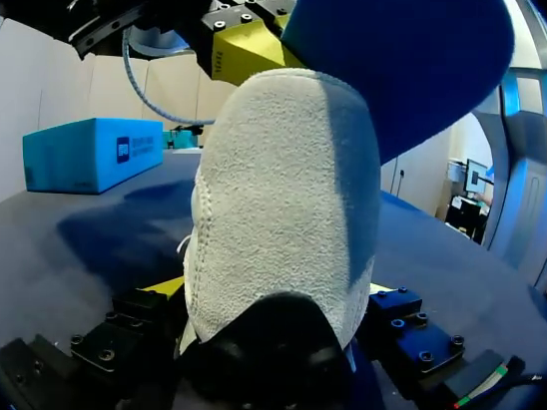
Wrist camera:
Question: How far from the camera would you say pixel <439, 288> is?
A: 0.304 m B: 1.379 m C: 0.142 m D: 0.647 m
Answer: C

Question: Depth estimate for pixel <134, 197>, please.
A: 0.303 m B: 1.329 m C: 0.635 m D: 0.145 m
Answer: A

Question: Between pixel <148, 117> and pixel <108, 81>, which is at greater depth?
A: pixel <148, 117> B: pixel <108, 81>
Answer: A

Question: I'm wondering how far pixel <134, 197> is from pixel <378, 259>.
A: 0.669 m B: 0.369 m
Answer: B

Question: How far into the scene is pixel <403, 174>, counting from the camera?
A: 1.975 m B: 14.893 m C: 7.595 m D: 3.873 m
Answer: A

